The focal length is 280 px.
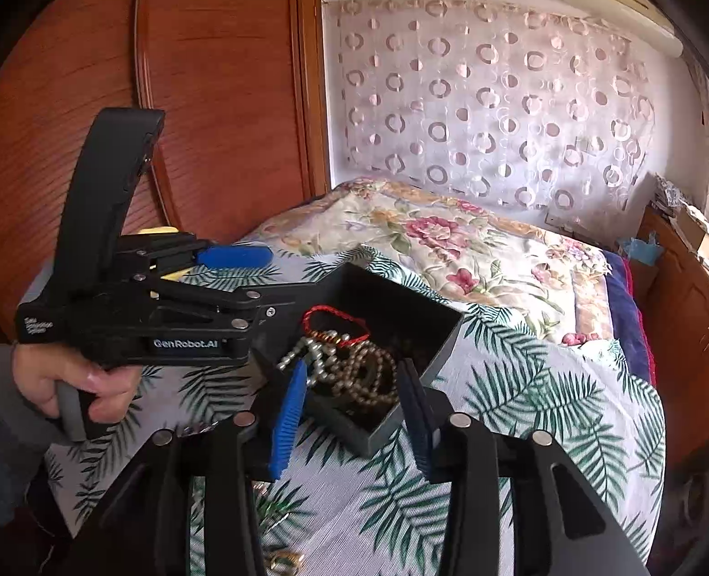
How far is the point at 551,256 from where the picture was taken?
2.969 feet

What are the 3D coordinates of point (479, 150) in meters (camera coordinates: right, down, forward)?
(0.843, -0.936, 1.593)

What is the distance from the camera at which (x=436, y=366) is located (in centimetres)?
20.7

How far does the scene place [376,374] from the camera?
218 millimetres

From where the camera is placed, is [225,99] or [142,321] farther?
[225,99]

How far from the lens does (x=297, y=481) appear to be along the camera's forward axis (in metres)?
0.168

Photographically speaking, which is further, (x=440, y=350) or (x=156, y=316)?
(x=440, y=350)

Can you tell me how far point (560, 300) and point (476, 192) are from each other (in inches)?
51.80

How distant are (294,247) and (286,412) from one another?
83.2cm

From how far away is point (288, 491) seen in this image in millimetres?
160

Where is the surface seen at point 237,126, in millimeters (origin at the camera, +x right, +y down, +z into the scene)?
(-430, -603, 853)

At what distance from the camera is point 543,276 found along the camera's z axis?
2.654 ft

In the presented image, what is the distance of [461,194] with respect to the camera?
185.0cm

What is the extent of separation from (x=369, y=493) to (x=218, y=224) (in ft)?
3.335

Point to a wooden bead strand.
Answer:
(367, 368)

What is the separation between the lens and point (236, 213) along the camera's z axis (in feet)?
3.292

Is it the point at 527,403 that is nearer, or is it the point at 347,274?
the point at 527,403

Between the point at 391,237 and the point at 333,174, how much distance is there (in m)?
1.558
